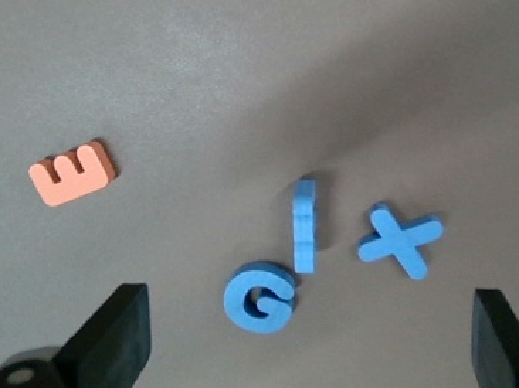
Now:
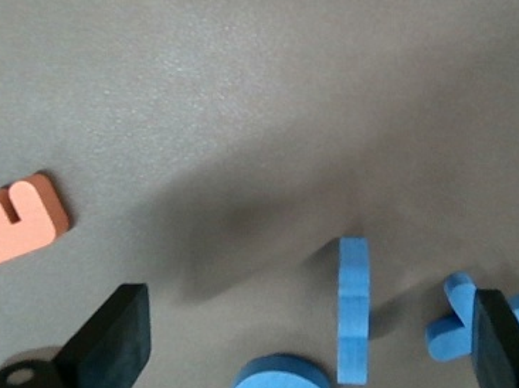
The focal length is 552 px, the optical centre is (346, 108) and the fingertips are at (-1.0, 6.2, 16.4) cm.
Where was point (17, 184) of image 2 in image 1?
[82, 147]
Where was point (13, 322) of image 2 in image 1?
[79, 241]
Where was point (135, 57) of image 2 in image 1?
[158, 60]
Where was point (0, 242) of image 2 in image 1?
[71, 186]
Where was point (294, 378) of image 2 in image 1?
[269, 275]
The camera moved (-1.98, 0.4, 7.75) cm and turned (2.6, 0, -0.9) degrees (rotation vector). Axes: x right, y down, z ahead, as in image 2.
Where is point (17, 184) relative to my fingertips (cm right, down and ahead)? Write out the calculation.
Match in image 1: (82, 147)
Lens distortion: small
Corrected for the turn = (82, 147) rotated by (-2.6, 0, 0.9) degrees = (80, 168)
Disparity in x = 80 − 17 = 63 px
Pixels from centre = 80 − 346 = -266 px
Depth = (focal length × move right − pixels from centre × move ahead) ÷ disparity = (552 × (-1.98) − (-266) × 7.75) ÷ 63 = (-1092.96 − (-2061.5)) ÷ 63 = 968.54 ÷ 63 = 15.4 cm
Right of the camera = (x − centre x) × depth ÷ focal length = (17 − 346) × 15.4 ÷ 552 = -9.2 cm
Down from the camera = (y − centre y) × depth ÷ focal length = (184 − 108) × 15.4 ÷ 552 = 2.1 cm
From the fingertips = (right, down, depth) − fingertips = (-9.2, 2.1, 15.4) − (-1.0, 6.2, 16.4) = (-8.2, -4.1, -1.0) cm
Between the fingers? no
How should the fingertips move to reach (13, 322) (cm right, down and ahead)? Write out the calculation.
Match in image 1: (79, 241)
Lens distortion: small
Corrected for the turn = (79, 241) rotated by (-2.6, 0, 0.9) degrees = (74, 264)
Disparity in x = 74 − 13 = 61 px
Pixels from centre = 74 − 346 = -272 px
Depth = (focal length × move right − pixels from centre × move ahead) ÷ disparity = (552 × (-1.98) − (-272) × 7.75) ÷ 61 = (-1092.96 − (-2108)) ÷ 61 = 1015.04 ÷ 61 = 16.6 cm
Right of the camera ≈ -10.1 cm
Down from the camera ≈ 6.6 cm
From the fingertips = (right, down, depth) − fingertips = (-10.1, 6.6, 16.6) − (-1.0, 6.2, 16.4) = (-9.1, 0.4, 0.2) cm
Between the fingers? no
